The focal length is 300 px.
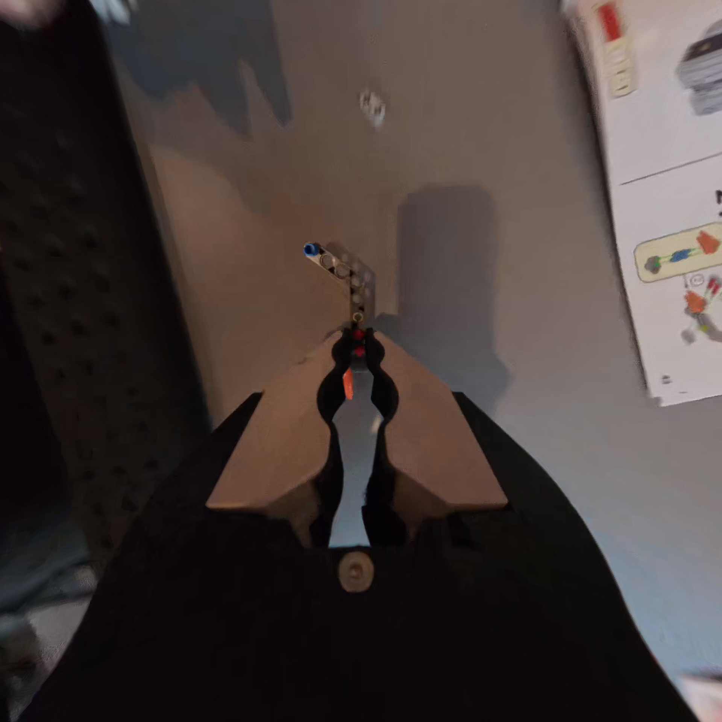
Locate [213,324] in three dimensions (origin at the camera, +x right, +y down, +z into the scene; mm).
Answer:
(-88, -22, 181)

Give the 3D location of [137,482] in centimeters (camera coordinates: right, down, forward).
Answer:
(-12.9, 7.0, 17.5)

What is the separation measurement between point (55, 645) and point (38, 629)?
1.20 inches

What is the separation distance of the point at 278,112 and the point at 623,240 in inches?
7.16

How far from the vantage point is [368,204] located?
0.158 m

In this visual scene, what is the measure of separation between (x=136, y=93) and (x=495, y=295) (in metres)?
0.231

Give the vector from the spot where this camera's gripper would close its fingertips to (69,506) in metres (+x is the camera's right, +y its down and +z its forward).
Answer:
(-0.252, 0.140, 0.111)

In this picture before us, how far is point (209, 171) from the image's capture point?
0.172m

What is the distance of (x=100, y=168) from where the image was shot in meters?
0.162

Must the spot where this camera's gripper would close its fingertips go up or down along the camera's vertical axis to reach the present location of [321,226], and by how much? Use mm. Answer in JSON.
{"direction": "up", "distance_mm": 60}

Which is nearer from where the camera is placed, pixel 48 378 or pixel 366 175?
pixel 366 175

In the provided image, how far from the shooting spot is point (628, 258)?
13.8 centimetres

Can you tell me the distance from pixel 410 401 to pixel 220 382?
0.137 metres

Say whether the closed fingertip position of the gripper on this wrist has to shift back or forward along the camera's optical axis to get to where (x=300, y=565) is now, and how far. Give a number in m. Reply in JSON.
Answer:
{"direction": "back", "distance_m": 0.102}

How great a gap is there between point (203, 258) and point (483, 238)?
156mm

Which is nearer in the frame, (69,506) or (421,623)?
(421,623)

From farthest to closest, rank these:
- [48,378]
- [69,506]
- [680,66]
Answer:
[69,506]
[48,378]
[680,66]

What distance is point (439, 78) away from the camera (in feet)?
0.480

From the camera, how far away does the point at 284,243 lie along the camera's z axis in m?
0.169

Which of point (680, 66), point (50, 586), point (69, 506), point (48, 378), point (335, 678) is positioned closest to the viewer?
point (335, 678)

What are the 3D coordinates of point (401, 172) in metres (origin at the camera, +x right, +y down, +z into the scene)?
(0.021, -0.096, 0.154)

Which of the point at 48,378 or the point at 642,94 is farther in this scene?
the point at 48,378

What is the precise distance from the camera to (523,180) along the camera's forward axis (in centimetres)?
14.5

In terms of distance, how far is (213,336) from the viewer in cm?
18.2

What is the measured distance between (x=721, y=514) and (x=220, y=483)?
0.705 feet

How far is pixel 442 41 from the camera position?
5.68 inches

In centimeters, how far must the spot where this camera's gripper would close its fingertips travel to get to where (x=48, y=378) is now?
18.8
